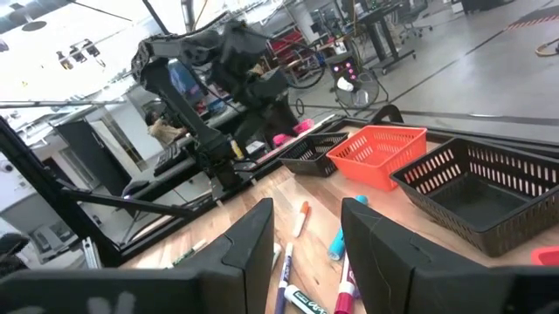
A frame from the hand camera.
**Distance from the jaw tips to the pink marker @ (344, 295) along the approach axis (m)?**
0.132 m.

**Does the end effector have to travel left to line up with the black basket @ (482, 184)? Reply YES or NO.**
NO.

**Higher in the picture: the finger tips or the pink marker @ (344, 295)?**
The finger tips.

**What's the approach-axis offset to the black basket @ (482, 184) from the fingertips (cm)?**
22.7 cm.

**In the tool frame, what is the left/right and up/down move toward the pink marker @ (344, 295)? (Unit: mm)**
Right: 57 mm, down: 185 mm.

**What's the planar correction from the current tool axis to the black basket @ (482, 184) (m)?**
Right: 0.246 m, down: 0.101 m.

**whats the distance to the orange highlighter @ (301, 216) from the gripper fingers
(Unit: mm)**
391 mm.

